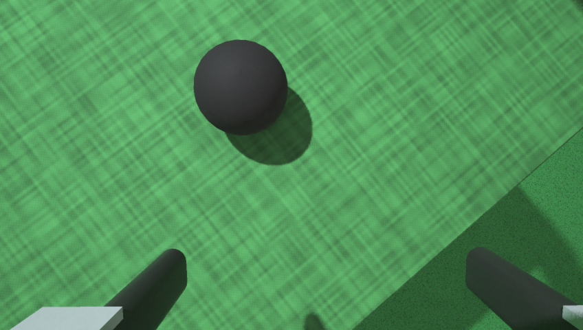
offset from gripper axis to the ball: 4.6 centimetres to the left; 8.0 centimetres up
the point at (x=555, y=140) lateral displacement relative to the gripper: 21.1 centimetres to the right
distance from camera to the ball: 20.0 centimetres
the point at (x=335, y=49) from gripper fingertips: 20.4 centimetres
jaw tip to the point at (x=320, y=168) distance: 14.4 centimetres
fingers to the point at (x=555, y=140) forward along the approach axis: 16.1 centimetres
